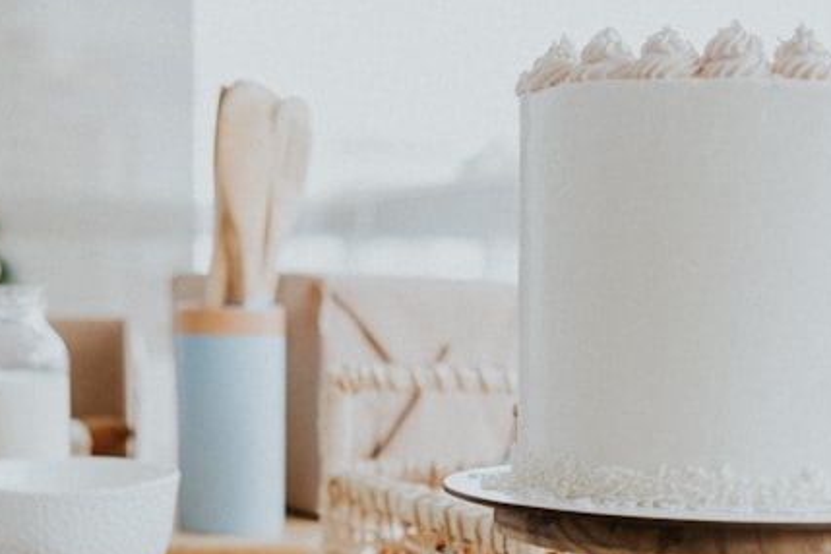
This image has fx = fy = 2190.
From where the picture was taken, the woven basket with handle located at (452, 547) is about 99 centimeters away.
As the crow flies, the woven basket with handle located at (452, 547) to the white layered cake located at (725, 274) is 27 centimeters.
